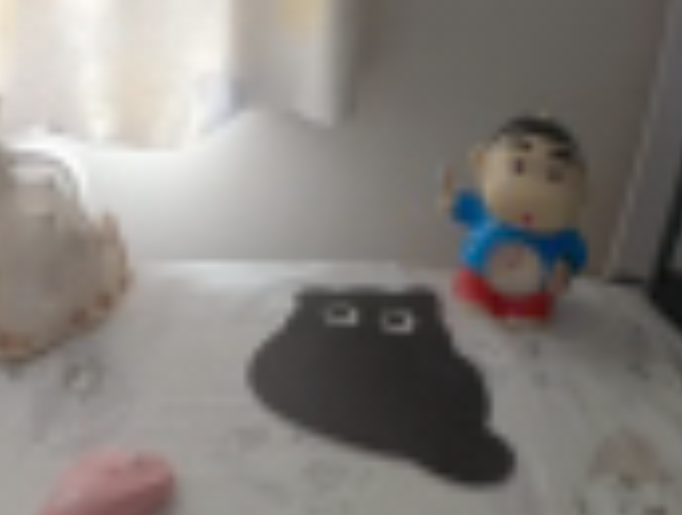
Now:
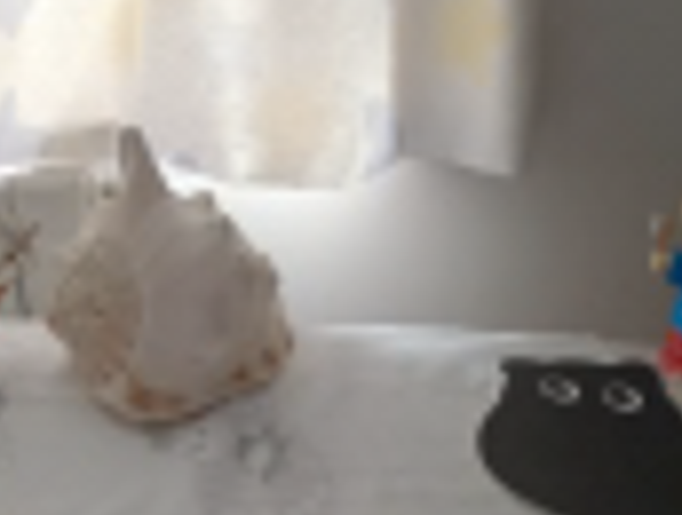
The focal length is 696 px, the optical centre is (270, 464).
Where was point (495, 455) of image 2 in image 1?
[260, 374]
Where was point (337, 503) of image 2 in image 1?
[130, 415]
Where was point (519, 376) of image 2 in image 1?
[308, 304]
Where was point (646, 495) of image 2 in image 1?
[383, 405]
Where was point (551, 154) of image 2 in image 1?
[384, 98]
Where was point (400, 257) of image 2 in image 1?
[249, 192]
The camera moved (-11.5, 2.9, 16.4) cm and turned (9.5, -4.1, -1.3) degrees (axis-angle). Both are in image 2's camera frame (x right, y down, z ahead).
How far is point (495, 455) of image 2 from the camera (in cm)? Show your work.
Same point in image 1: (260, 374)
Lens distortion: too large to triangulate
Estimated depth ≈ 45.6 cm
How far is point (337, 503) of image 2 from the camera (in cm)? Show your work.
Same point in image 1: (130, 415)
Lens distortion: small
Corrected for the turn = (130, 415) rotated by (-9.5, 4.1, 1.3) degrees = (181, 528)
Disparity in x = 181 - 337 = -156 px
Pixels from centre = 181 - 270 = -89 px
Depth = (focal length * move right - pixels from centre * move ahead) / disparity = (696 * (-11.5) - (-89) * 16.4) / (-156) = (-8004 - (-1459.6)) / (-156) = -6544.4 / (-156) = 42.0 cm
